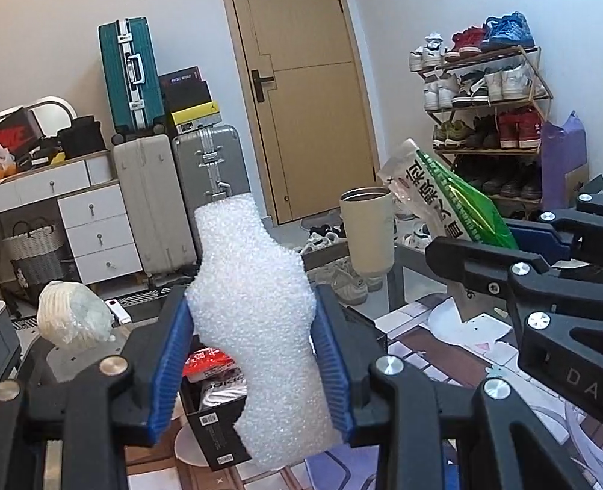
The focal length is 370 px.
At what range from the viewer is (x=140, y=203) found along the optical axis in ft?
5.53

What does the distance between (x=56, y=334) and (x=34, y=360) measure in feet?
0.28

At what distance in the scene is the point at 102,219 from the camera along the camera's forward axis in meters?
1.64

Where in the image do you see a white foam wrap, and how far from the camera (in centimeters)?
(260,329), 10.4 centimeters

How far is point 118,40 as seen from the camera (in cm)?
144.9

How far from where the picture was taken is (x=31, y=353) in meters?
0.46

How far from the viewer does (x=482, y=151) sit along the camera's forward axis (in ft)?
5.06

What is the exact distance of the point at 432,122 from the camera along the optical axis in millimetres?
2115

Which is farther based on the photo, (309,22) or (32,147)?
(309,22)

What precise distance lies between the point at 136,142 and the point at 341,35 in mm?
1675

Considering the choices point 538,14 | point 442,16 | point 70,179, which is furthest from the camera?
point 442,16

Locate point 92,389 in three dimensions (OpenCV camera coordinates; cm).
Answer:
(-4.2, 3.2, 6.5)

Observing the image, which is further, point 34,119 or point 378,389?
point 34,119

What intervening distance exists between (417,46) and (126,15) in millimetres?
1826

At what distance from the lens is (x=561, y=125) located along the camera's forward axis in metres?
1.31

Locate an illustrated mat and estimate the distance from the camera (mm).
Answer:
(464, 341), 376 mm

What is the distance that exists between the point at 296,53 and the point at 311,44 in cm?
13.4

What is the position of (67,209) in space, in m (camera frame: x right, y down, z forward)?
(-1.144, -0.150, 1.548)

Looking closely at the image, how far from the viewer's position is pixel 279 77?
7.396 feet
